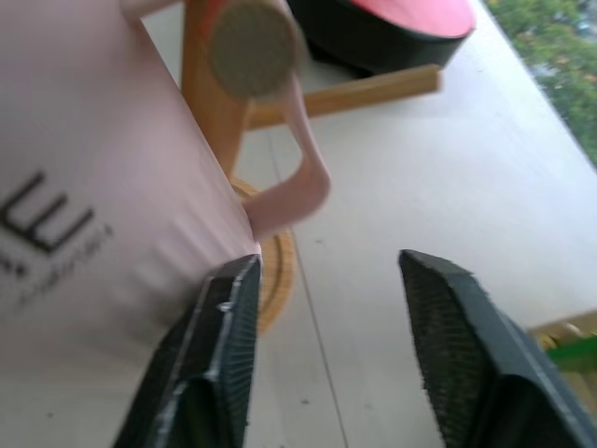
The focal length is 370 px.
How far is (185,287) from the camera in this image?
7.9 cm

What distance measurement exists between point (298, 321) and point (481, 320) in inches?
6.45

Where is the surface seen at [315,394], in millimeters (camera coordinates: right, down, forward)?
(12, 94, 202)

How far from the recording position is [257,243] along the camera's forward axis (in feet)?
0.426

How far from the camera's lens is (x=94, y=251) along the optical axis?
0.221 feet

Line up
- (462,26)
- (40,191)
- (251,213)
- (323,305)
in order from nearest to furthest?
(40,191) → (251,213) → (323,305) → (462,26)

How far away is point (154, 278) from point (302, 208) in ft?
0.210

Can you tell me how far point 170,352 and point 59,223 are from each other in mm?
29

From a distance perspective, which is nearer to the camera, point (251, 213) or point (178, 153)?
point (178, 153)

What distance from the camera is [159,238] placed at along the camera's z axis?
0.251 feet

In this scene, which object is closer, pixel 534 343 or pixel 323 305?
pixel 534 343

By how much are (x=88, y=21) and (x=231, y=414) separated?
72 mm

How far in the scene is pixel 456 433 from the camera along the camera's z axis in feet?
0.221

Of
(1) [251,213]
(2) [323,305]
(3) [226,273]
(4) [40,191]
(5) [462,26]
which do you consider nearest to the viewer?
(4) [40,191]

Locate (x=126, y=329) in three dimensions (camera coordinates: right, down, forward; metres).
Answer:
(-0.036, 0.023, 0.079)

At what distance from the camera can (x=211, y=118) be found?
0.351ft

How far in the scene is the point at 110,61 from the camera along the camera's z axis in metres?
0.065

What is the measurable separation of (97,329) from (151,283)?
0.014 meters

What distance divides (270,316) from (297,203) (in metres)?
0.089

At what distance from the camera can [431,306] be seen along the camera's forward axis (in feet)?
0.258

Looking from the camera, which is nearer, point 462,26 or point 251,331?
point 251,331

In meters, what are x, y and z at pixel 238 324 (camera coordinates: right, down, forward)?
(-0.010, 0.019, 0.068)

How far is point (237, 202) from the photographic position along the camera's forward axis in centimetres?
11.4
